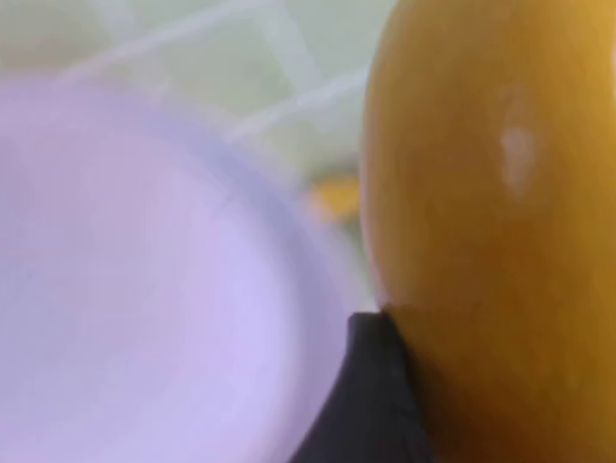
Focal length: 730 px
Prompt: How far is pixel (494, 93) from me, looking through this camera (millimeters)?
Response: 80

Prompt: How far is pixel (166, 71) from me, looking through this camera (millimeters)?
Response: 247

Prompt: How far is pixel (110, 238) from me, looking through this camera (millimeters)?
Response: 250

